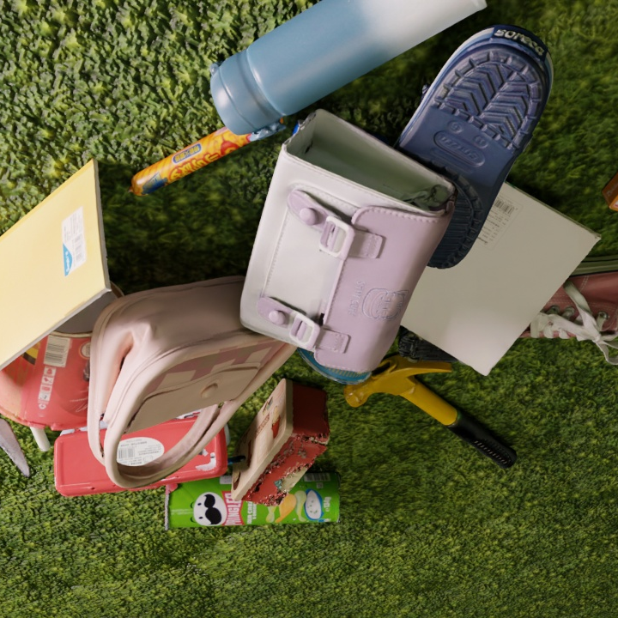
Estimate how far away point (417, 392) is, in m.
1.005
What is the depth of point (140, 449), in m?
0.921
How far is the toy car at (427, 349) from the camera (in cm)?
90.7
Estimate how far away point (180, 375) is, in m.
0.737
